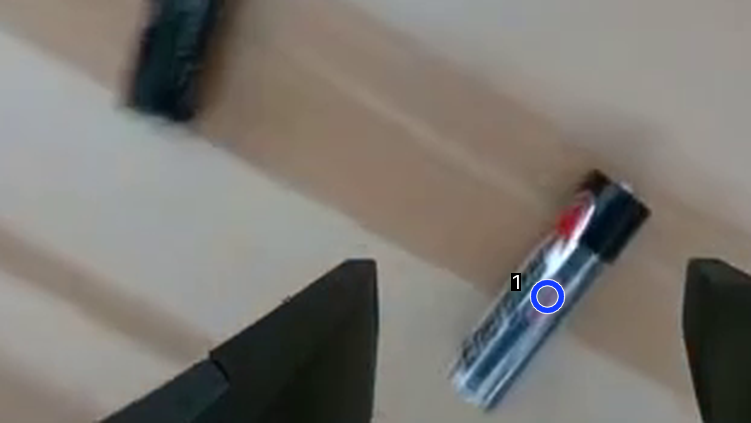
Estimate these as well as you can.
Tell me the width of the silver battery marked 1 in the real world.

11 mm

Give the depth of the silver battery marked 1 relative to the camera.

142 mm

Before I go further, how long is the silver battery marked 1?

50 mm

